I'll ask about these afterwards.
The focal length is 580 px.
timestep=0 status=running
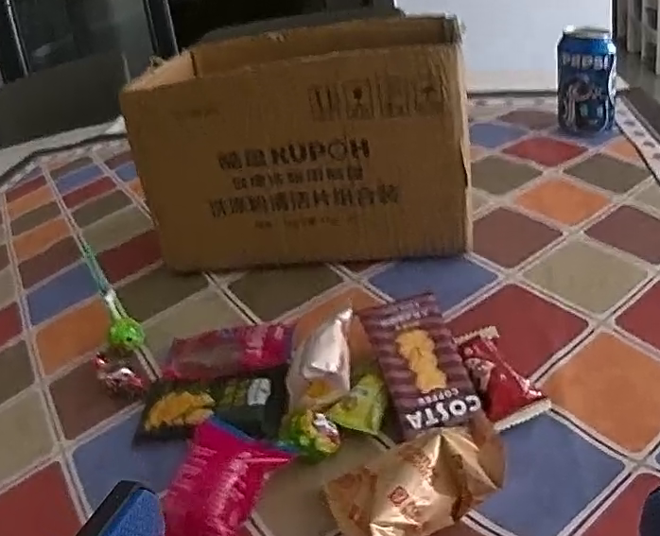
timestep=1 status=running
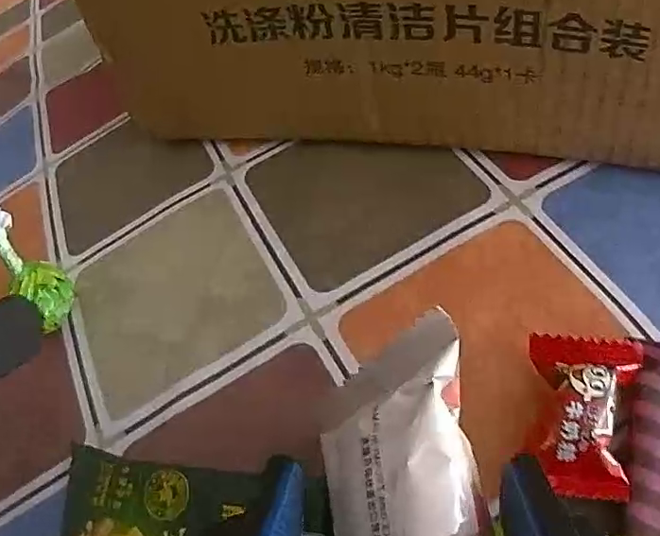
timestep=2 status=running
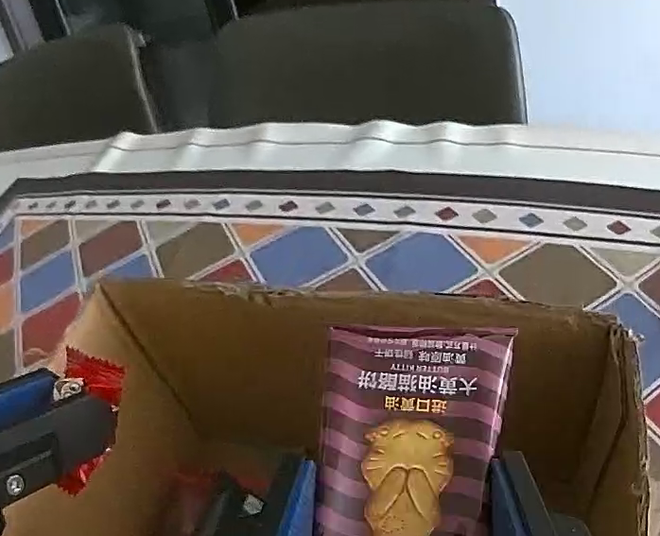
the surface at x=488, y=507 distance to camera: 107 mm
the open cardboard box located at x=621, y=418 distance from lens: 174 mm
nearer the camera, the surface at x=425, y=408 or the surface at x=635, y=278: the surface at x=425, y=408
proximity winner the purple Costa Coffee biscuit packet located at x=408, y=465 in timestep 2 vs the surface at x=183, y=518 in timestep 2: the purple Costa Coffee biscuit packet located at x=408, y=465 in timestep 2
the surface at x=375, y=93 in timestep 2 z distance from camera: 619 mm
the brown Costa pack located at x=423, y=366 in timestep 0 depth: 290 mm
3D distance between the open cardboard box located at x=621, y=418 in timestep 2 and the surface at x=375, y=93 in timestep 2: 509 mm
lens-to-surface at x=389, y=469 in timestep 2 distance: 116 mm
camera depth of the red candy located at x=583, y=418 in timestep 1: 118 mm
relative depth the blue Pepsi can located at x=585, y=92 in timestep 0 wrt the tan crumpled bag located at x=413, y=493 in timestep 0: 322 mm
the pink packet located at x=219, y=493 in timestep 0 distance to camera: 235 mm
